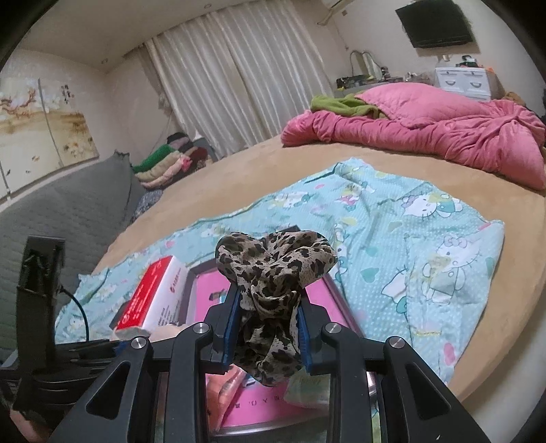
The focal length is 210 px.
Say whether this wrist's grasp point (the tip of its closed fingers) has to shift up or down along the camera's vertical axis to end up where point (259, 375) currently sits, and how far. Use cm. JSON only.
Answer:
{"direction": "down", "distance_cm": 3.9}

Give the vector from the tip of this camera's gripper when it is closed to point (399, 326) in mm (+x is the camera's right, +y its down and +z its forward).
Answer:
(140, 65, 51)

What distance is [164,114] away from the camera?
7.437ft

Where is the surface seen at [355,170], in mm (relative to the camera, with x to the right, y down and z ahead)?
(221, -161, 493)

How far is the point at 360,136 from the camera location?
0.679m

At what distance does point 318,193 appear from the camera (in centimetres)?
50.7

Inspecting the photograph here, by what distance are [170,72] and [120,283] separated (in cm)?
284.6

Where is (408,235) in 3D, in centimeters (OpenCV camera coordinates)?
(21.4, 0.3, 27.3)

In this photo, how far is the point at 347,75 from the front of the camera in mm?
2432

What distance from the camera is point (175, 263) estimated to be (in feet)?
1.182

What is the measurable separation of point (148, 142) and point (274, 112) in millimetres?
1793

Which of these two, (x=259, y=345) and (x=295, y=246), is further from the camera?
(x=295, y=246)

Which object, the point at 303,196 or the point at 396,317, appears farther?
the point at 303,196

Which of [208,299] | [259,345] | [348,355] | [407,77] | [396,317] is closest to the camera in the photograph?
[348,355]

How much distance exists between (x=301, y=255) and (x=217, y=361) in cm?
6.7

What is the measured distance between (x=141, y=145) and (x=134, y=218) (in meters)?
1.742

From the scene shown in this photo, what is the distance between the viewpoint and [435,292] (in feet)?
0.608

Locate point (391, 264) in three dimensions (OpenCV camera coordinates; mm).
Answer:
(167, 42, 251)

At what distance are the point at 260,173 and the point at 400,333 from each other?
0.803m

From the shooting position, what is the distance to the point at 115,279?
0.585 m

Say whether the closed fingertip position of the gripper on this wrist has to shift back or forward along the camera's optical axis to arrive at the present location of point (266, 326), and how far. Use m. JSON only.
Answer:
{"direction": "back", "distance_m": 0.029}

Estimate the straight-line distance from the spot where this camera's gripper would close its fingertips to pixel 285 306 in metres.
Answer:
0.032

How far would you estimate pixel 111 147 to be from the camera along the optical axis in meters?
1.686

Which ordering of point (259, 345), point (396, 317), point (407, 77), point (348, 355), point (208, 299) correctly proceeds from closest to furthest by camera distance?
point (348, 355) → point (259, 345) → point (396, 317) → point (208, 299) → point (407, 77)

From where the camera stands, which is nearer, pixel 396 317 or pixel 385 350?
pixel 385 350

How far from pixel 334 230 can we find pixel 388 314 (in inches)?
6.59

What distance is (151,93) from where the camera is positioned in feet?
6.812
